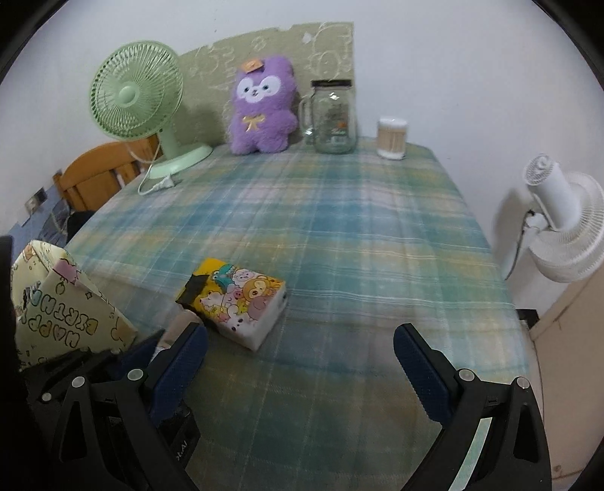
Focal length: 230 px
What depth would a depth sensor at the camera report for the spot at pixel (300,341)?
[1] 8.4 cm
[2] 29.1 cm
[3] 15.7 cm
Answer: 3
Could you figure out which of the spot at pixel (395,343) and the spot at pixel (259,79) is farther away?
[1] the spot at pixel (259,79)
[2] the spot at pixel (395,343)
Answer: 1
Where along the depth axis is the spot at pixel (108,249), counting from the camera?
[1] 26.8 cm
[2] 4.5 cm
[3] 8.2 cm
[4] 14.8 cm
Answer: 1
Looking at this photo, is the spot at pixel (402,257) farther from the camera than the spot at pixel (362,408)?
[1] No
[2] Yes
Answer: 2
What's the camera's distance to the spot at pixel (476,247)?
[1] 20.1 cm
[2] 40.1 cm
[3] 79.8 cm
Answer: 1
